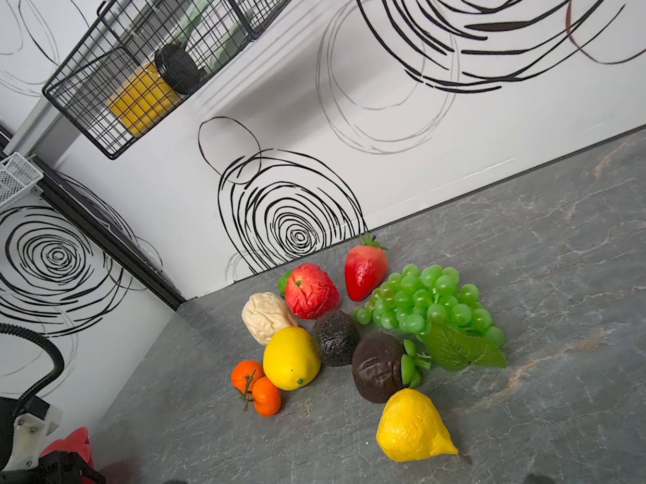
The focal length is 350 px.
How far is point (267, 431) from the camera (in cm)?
41.6
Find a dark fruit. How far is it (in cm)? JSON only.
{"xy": [337, 334], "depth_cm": 38.0}
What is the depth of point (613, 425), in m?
0.237
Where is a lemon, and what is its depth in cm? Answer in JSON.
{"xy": [413, 436], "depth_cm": 26.2}
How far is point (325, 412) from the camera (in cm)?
38.7
